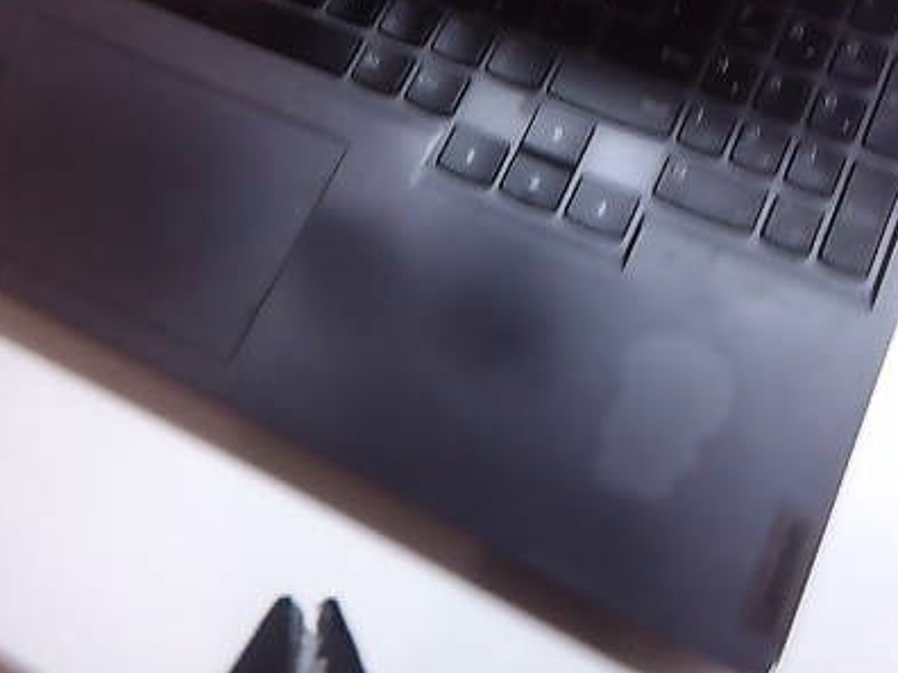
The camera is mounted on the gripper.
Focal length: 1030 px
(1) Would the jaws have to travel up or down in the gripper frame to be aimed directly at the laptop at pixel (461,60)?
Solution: down
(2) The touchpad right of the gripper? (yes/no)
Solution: no
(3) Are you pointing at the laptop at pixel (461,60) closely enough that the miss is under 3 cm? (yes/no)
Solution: no
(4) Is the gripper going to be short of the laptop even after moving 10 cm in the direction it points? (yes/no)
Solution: yes
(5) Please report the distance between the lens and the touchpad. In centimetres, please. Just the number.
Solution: 31.7
